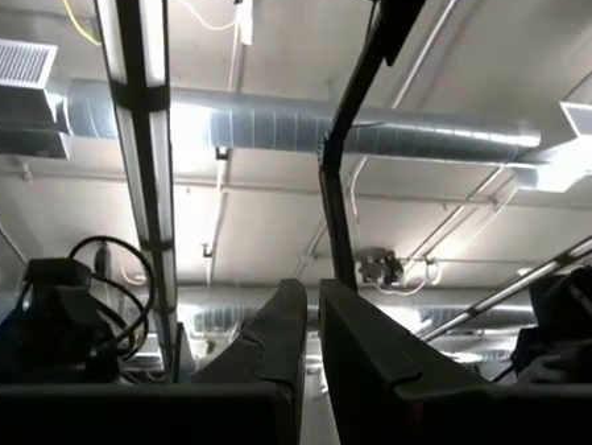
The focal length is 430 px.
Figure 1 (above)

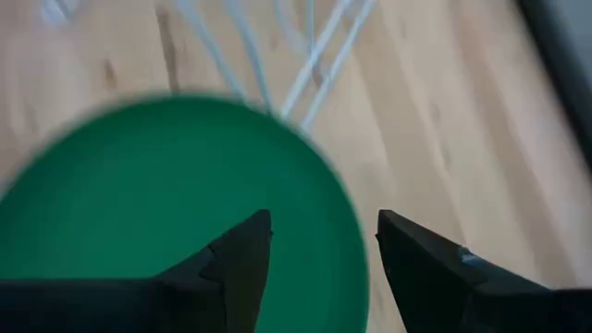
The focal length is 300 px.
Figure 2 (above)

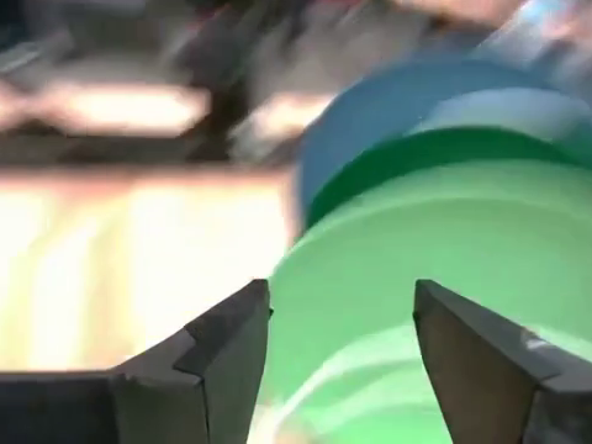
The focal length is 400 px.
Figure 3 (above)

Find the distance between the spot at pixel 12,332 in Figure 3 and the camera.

1.0 feet

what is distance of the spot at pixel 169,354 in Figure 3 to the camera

0.2 feet

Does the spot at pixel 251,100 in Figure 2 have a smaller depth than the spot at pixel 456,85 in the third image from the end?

Yep

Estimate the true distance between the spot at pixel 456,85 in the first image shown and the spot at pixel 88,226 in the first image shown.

9.7 feet

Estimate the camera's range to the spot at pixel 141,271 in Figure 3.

1.3 feet

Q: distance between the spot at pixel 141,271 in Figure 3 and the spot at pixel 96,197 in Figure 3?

0.4 feet

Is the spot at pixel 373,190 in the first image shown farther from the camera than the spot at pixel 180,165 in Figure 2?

Yep

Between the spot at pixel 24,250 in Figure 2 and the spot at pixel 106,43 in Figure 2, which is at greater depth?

The spot at pixel 106,43 in Figure 2

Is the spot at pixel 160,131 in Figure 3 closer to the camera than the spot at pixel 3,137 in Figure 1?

Yep

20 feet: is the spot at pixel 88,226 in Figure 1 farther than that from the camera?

Nope

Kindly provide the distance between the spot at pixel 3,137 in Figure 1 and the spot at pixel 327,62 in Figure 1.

5.6 feet

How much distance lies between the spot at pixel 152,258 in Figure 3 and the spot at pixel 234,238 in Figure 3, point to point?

0.3 feet

